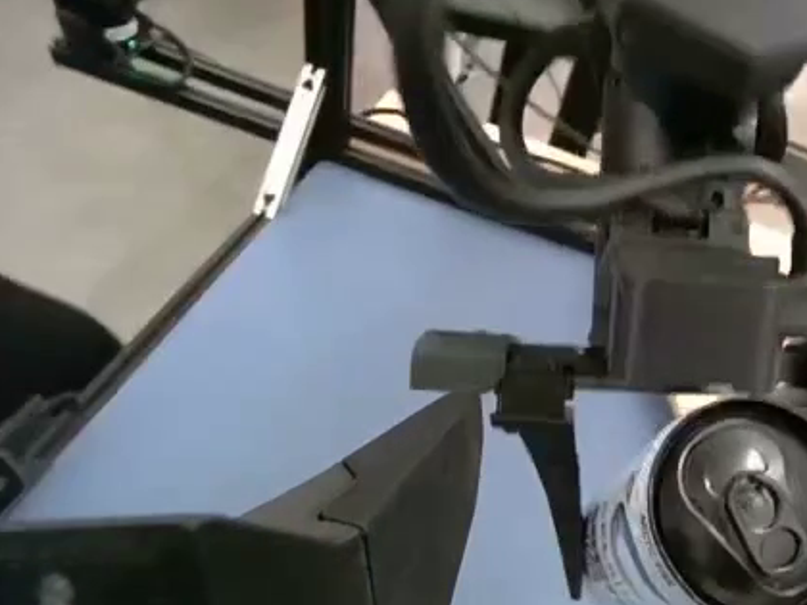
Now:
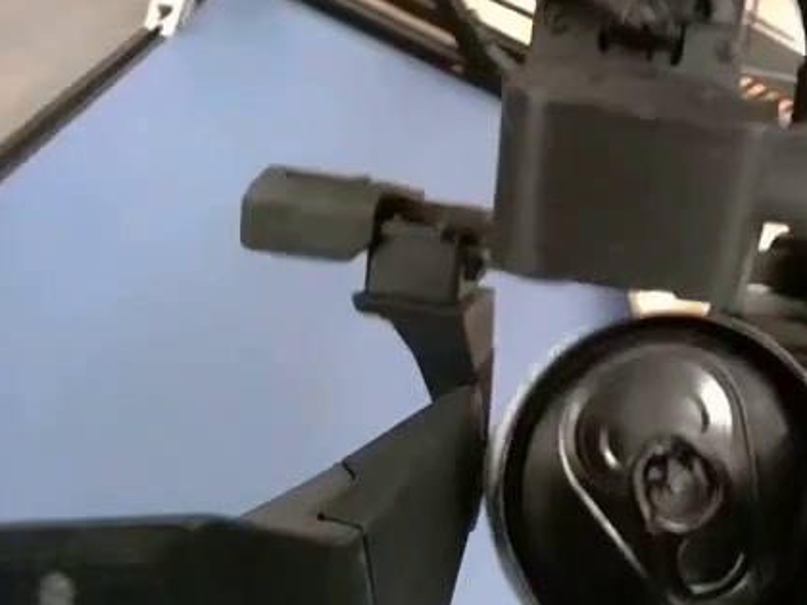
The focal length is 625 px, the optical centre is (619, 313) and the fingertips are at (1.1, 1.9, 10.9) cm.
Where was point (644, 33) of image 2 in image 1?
[682, 220]
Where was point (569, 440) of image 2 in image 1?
[685, 481]
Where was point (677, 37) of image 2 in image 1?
[703, 219]
